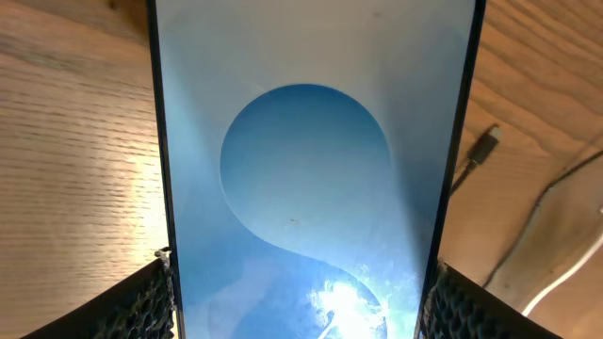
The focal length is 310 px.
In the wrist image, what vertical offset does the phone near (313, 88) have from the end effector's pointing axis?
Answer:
58 mm up
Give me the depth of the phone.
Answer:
70 mm
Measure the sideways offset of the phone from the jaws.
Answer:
3 mm to the right
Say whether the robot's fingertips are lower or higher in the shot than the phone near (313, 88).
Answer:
lower
